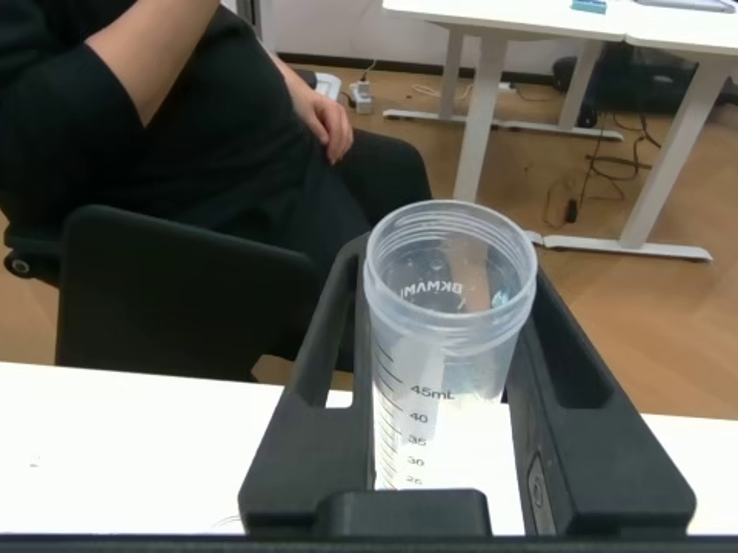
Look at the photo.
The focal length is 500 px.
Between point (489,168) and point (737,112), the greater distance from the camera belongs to point (737,112).
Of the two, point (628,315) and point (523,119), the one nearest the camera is point (628,315).
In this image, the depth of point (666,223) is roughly 1.80 m.
